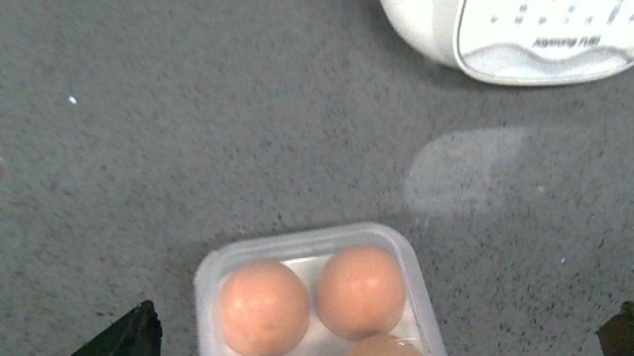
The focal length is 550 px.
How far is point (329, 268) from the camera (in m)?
0.236
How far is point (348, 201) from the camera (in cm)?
32.6
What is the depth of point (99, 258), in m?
0.294
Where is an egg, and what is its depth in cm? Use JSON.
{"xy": [265, 298], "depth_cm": 22.4}
